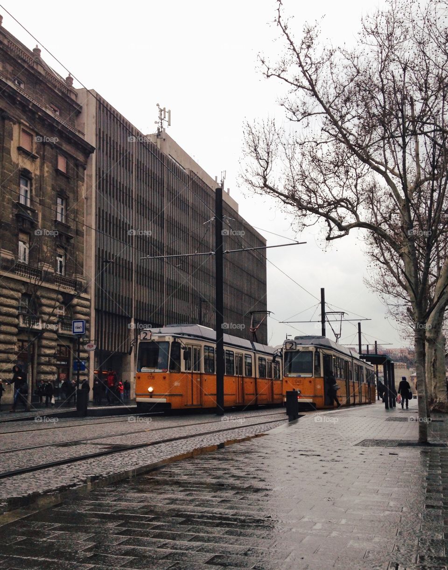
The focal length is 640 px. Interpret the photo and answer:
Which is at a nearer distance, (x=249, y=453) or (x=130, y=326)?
(x=249, y=453)

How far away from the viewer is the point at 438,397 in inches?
910

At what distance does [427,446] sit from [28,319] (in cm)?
2451

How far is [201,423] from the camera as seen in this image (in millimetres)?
17078

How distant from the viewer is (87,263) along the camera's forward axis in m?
44.0

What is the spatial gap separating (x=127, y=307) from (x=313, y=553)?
4951 cm

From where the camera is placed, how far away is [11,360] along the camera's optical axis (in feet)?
99.9

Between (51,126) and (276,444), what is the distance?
29.9m

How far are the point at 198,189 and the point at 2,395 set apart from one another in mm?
48160

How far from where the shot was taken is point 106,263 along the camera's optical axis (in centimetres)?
4866

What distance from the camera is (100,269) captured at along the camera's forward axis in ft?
159

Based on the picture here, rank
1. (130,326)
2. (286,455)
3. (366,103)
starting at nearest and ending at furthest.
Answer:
(286,455) < (366,103) < (130,326)

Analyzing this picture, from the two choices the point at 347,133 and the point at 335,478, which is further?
the point at 347,133

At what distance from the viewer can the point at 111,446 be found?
10.9 metres

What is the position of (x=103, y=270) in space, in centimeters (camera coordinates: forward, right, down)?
(4859, -910, -110)

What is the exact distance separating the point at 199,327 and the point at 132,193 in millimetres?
34171

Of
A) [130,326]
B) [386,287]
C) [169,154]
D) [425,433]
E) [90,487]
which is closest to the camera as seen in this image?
[90,487]

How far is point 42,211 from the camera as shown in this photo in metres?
34.5

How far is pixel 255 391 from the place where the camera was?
2903 centimetres

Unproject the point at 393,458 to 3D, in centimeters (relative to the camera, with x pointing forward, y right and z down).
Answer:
(909, 240, 245)

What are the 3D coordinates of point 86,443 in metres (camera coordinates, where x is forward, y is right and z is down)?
(11.75, -2.52, 2.90)

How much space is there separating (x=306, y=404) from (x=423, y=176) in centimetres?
1023

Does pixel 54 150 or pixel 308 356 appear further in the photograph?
pixel 54 150
